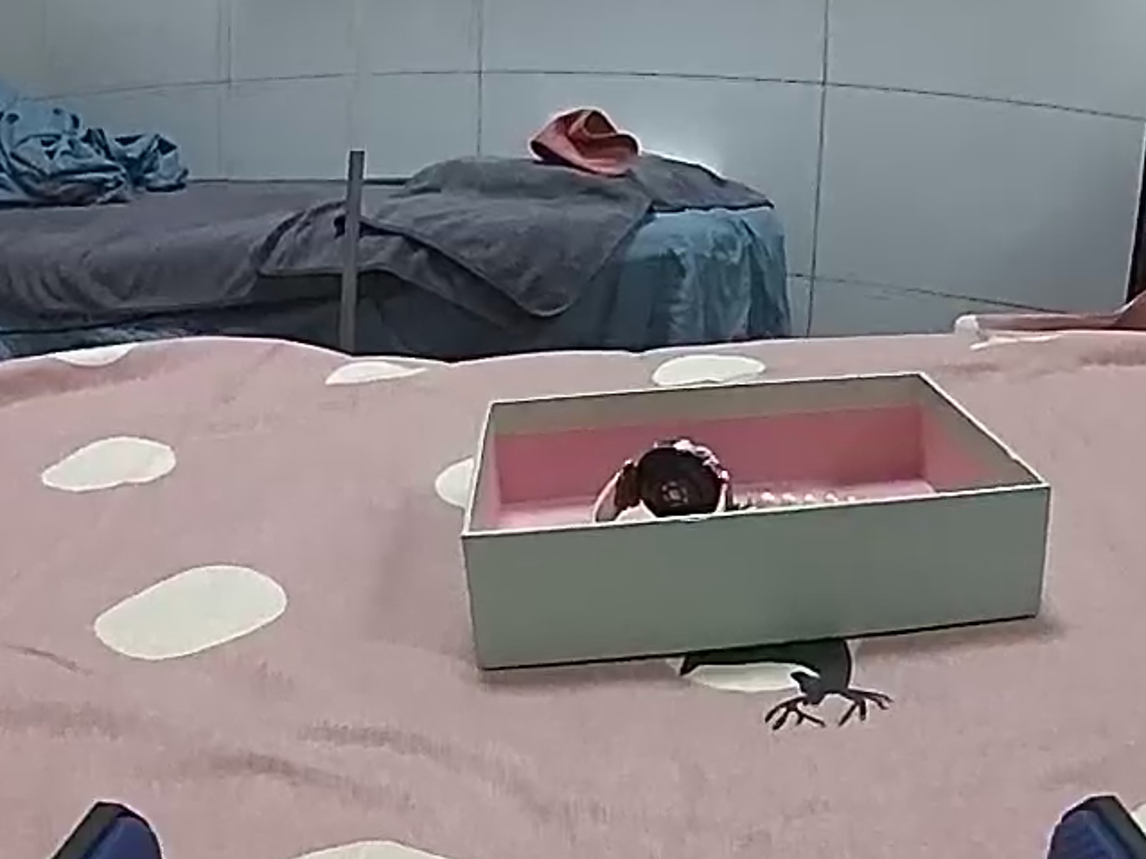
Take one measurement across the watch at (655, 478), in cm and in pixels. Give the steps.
Actual size ≈ 5.2 cm
Edges: (606, 481), (728, 476)
Size in pixels = sqrt((728 - 606)^2 + (481 - 476)^2) = 122 px
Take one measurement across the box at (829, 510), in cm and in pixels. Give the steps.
Actual size ≈ 19.7 cm
Edges: (461, 537), (1047, 495)
Size in pixels = sqrt((1047 - 461)^2 + (537 - 495)^2) = 588 px
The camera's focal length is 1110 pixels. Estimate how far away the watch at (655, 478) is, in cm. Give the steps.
Distance from the camera = focal length * actual size / size in pixels = 1110 * 5.2 / 122 = 47.3 cm
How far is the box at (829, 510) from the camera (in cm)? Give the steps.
Distance from the camera = focal length * actual size / size in pixels = 1110 * 19.7 / 588 = 37.2 cm
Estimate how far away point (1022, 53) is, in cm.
142.7
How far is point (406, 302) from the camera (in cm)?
110.8
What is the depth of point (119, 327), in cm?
130.3
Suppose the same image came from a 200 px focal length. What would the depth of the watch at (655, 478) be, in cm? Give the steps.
Distance from the camera = focal length * actual size / size in pixels = 200 * 5.2 / 122 = 8.5 cm
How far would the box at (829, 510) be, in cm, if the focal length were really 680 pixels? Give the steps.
Distance from the camera = focal length * actual size / size in pixels = 680 * 19.7 / 588 = 22.8 cm
